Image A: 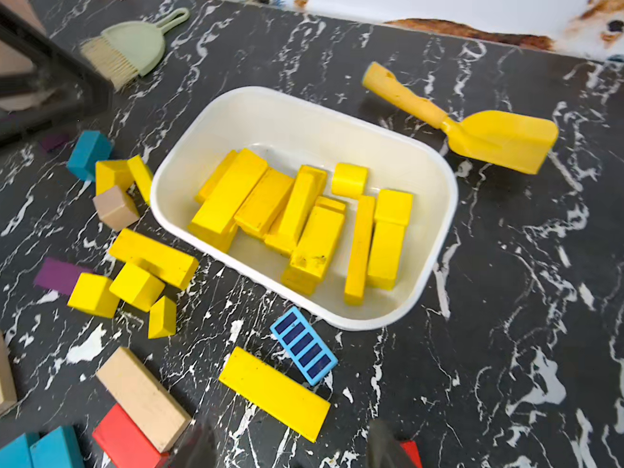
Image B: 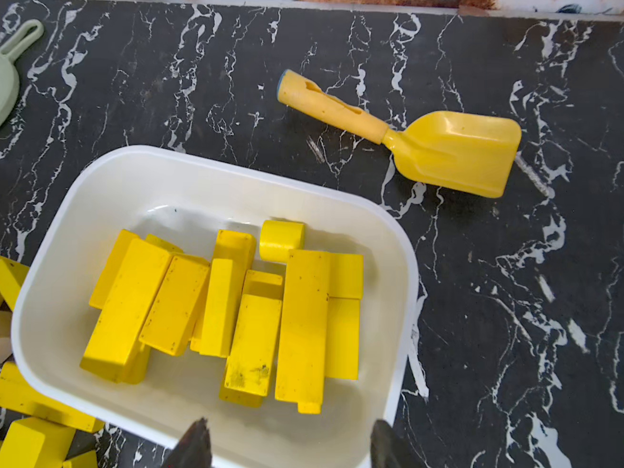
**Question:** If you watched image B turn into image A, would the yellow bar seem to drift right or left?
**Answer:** right

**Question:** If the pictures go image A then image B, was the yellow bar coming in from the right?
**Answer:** yes

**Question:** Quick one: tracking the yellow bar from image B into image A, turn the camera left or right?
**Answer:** right

